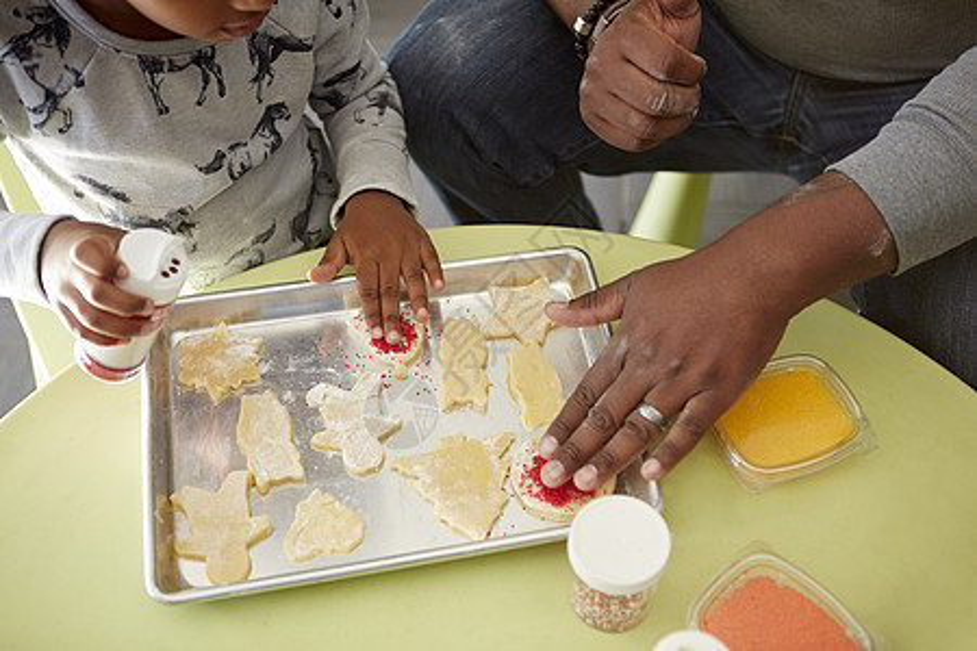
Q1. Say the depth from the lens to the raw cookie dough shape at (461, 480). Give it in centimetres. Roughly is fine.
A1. about 106 centimetres

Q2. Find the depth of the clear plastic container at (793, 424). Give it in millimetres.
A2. about 1064 millimetres

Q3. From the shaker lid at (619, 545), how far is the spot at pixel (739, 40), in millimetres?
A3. about 671 millimetres

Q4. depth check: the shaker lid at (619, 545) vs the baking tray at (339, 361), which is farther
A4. the baking tray

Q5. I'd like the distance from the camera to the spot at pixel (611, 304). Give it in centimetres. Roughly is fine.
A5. about 111 centimetres

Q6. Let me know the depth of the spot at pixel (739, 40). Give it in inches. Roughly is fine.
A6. about 54 inches

